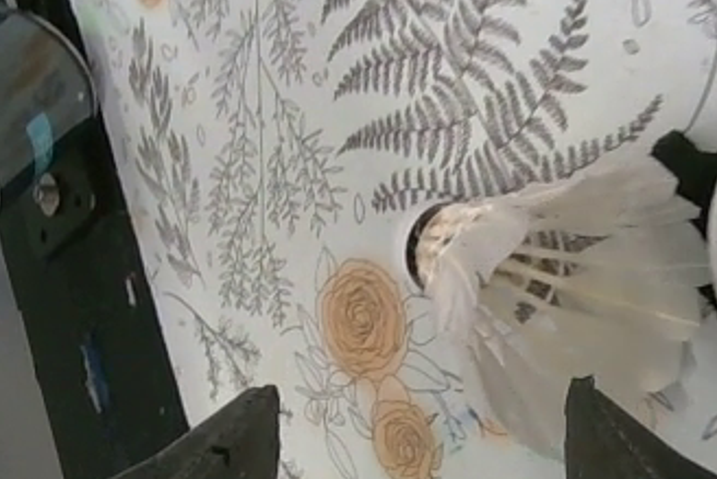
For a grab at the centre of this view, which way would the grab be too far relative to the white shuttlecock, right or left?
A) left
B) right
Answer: A
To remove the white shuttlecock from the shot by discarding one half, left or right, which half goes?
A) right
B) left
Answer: A
